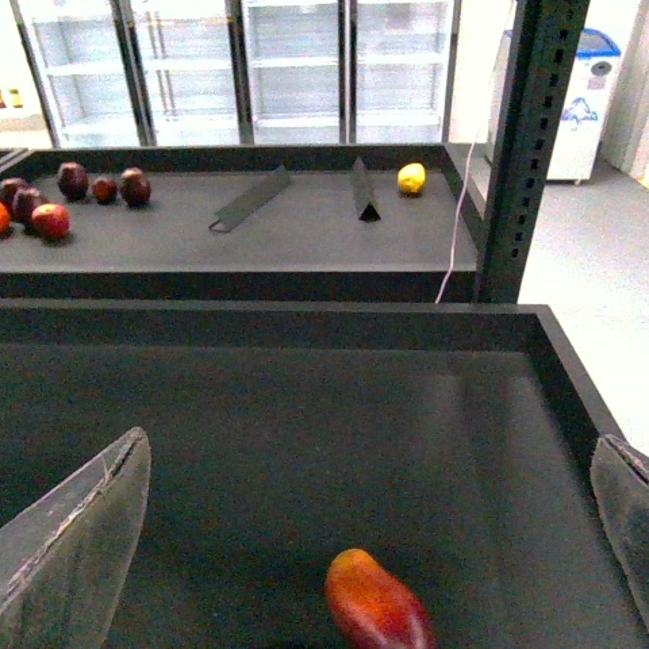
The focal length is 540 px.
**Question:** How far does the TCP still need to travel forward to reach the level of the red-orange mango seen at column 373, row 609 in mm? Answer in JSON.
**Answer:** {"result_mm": 192}

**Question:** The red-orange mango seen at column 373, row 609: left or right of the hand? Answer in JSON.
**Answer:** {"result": "right"}

